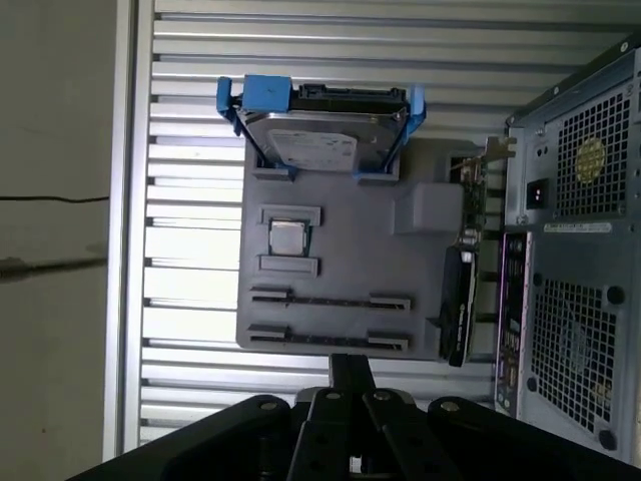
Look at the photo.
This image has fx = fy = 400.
The true width of the blue bracket is 1 inch.
The shiny lid at (288, 237) lies at a distance from the blue bracket at (265, 92) of about 6 inches.
The depth of the blue bracket is 9 inches.
